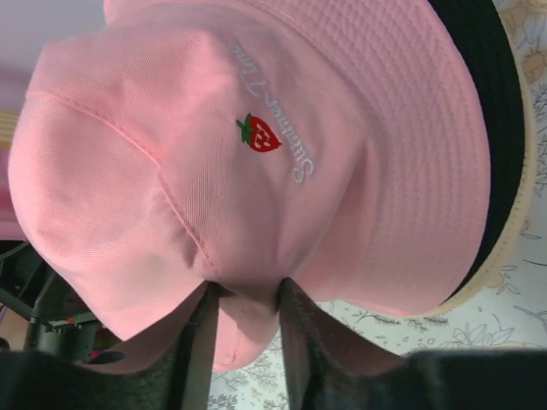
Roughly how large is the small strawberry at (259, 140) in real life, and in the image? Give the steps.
Actual span ~ 1.4 cm
Endpoints: (245, 119), (268, 152)
Span in pixels = sqrt((268 - 245)**2 + (152 - 119)**2) = 40 px
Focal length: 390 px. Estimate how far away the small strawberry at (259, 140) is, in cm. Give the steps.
Distance from the camera = focal length * actual span / span in pixels = 390 * 1.4 / 40 = 13.7 cm
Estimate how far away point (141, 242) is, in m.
0.13
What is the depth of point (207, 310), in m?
0.11
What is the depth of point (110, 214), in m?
0.14
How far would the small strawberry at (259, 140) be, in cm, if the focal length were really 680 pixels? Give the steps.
Distance from the camera = focal length * actual span / span in pixels = 680 * 1.4 / 40 = 23.8 cm
